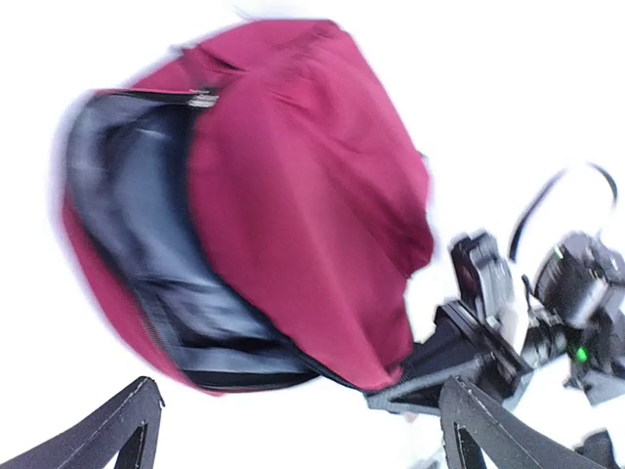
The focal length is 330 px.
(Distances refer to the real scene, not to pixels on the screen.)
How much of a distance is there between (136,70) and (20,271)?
0.202 m

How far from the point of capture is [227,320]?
22.3cm

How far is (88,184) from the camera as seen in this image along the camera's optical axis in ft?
0.675

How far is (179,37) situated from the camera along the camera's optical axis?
0.301 meters

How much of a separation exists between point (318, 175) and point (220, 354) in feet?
0.473

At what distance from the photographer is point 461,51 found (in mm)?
477

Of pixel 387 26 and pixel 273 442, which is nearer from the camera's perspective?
pixel 273 442

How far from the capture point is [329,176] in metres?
0.246

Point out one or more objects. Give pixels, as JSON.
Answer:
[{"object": "black zip", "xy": [154, 329]}]

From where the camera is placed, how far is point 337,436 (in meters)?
0.372

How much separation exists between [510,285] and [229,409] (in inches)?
10.09

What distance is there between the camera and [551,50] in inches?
16.56

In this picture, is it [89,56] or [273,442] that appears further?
[273,442]

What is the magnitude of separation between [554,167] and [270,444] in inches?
31.95

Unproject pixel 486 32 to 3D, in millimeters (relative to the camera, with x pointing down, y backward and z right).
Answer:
(-322, -425, 301)

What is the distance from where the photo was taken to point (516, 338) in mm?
190

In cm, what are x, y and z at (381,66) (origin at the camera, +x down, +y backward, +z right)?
(-29.1, -54.2, 13.9)

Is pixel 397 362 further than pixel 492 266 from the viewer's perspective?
Yes
